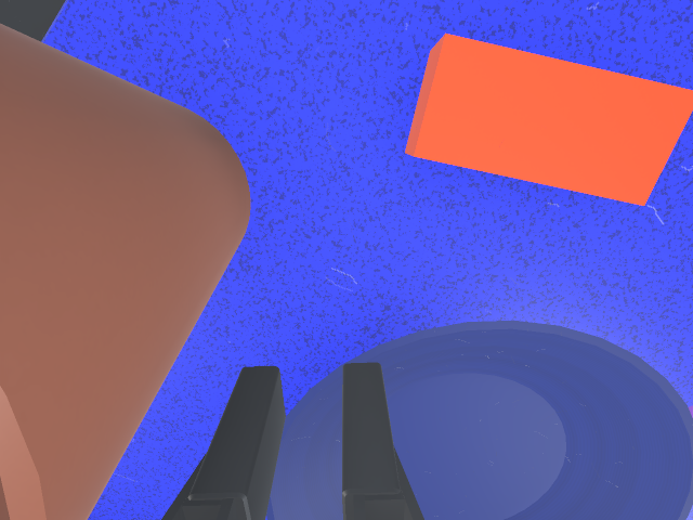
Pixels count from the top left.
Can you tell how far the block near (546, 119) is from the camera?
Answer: 9.1 centimeters
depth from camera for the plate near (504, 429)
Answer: 14.6 centimeters
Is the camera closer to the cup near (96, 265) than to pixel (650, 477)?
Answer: Yes
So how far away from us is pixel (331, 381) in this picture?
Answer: 11.5 centimeters
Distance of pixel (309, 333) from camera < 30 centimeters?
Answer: Yes
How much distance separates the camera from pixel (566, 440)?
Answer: 14.7 centimeters
